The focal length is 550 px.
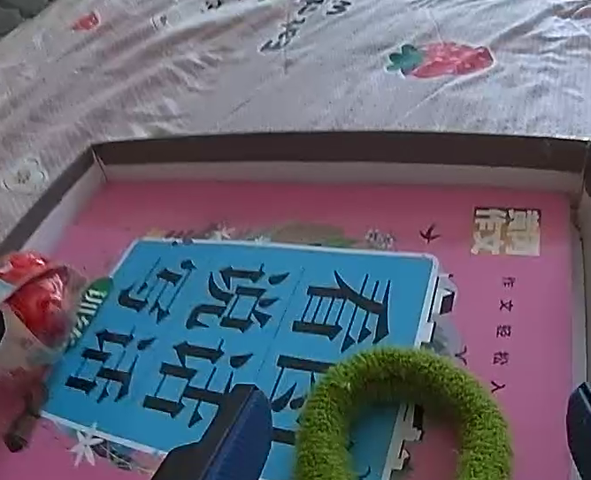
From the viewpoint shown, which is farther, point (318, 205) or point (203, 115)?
point (203, 115)

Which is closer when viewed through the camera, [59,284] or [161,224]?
[59,284]

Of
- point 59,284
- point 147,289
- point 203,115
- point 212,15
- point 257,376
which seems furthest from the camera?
point 212,15

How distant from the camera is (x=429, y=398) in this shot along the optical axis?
6.66 inches

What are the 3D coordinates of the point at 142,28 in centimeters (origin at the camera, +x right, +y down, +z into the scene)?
(-16.9, -21.7, 52.6)

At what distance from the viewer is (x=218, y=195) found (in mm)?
306

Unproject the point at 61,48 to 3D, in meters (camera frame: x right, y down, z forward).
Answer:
(-0.286, -0.220, 0.572)

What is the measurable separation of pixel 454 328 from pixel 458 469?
7.1cm

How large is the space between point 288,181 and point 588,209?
0.512 ft

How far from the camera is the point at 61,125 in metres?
0.413

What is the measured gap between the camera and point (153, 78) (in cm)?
43.7

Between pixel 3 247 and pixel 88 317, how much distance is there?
0.076m

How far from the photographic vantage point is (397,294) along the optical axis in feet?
0.722

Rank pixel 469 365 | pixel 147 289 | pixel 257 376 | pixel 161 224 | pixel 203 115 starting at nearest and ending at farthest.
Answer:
pixel 469 365 → pixel 257 376 → pixel 147 289 → pixel 161 224 → pixel 203 115

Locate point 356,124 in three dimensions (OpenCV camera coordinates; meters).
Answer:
(0.037, -0.073, 0.335)

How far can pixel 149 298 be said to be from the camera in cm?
25.9

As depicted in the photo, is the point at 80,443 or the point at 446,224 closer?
the point at 80,443

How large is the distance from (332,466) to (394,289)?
0.091 m

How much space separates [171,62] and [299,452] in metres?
0.383

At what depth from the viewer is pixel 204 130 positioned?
378 mm

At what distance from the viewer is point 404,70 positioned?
0.368 m

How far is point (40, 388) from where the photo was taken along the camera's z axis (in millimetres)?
233

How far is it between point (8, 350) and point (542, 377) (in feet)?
0.710
